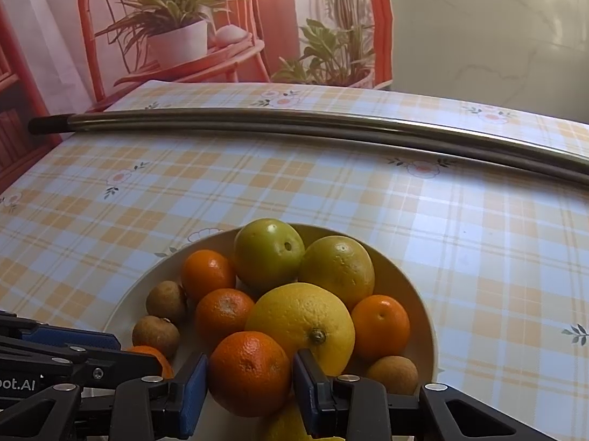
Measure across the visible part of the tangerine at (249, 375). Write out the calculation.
Actual span ~ 3.1 cm
Opposite edges: (249, 331), (249, 417)
Span in pixels = 417 - 331 = 86 px
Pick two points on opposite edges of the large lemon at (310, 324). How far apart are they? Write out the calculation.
Actual span ~ 5.1 cm
Opposite edges: (257, 300), (353, 344)
Span in pixels = sqrt((353 - 257)**2 + (344 - 300)**2) = 106 px
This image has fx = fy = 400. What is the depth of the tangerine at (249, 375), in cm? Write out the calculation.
Distance from the camera = focal length * actual span / span in pixels = 400 * 3.1 / 86 = 14.4 cm
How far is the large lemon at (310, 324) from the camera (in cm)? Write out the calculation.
Distance from the camera = focal length * actual span / span in pixels = 400 * 5.1 / 106 = 19.2 cm
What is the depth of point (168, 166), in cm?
42.6
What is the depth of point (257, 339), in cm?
14.3
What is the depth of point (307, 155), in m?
0.390
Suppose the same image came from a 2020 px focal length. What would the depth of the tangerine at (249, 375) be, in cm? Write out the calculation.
Distance from the camera = focal length * actual span / span in pixels = 2020 * 3.1 / 86 = 72.8 cm
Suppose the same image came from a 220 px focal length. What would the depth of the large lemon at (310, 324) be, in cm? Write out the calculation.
Distance from the camera = focal length * actual span / span in pixels = 220 * 5.1 / 106 = 10.6 cm
